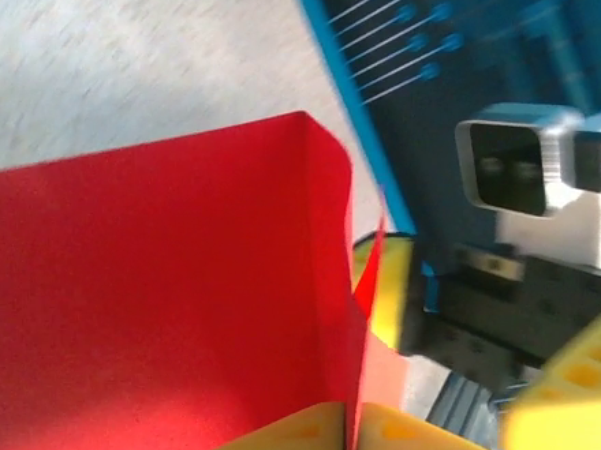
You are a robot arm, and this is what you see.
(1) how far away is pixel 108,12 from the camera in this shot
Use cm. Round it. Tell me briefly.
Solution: I'd estimate 39 centimetres.
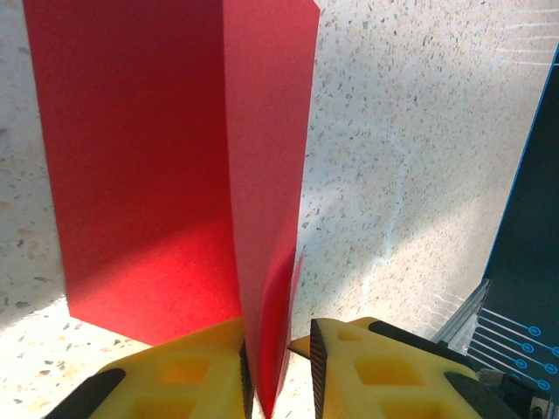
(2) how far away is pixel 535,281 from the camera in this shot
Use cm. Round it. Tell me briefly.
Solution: I'd estimate 57 centimetres.
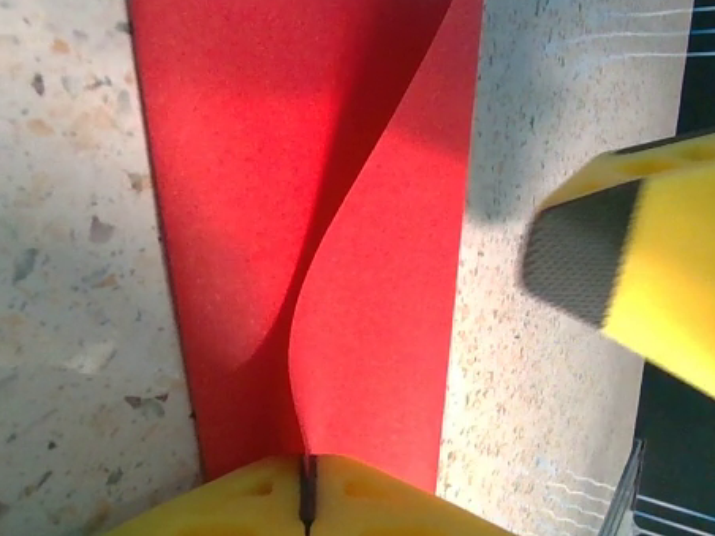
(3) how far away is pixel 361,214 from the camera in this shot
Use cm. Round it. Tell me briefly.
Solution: I'd estimate 10 centimetres.
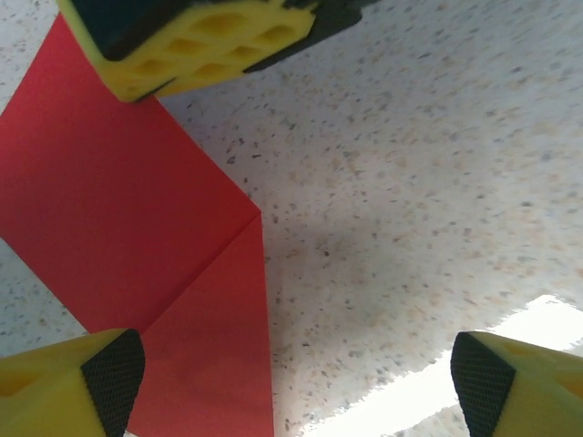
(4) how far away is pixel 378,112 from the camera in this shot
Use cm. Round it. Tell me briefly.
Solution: I'd estimate 16 centimetres.
